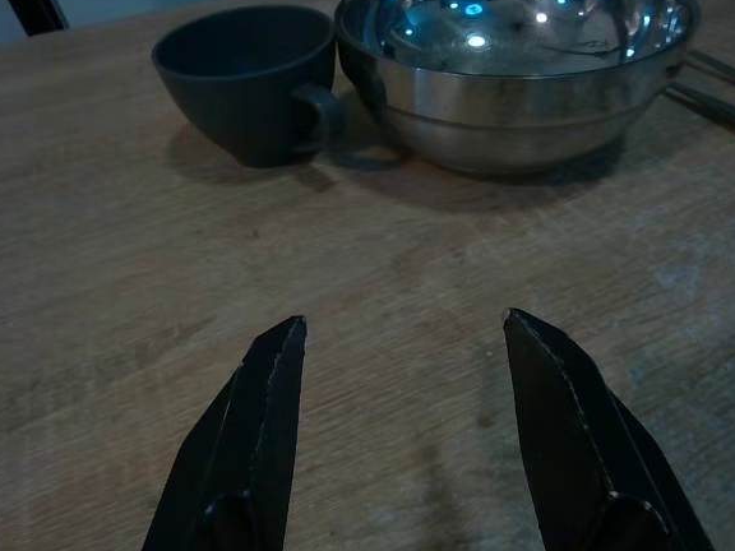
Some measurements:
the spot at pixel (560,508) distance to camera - 0.08m
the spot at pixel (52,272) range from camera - 0.25m
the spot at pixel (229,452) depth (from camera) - 0.07m
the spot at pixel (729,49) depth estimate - 0.35m
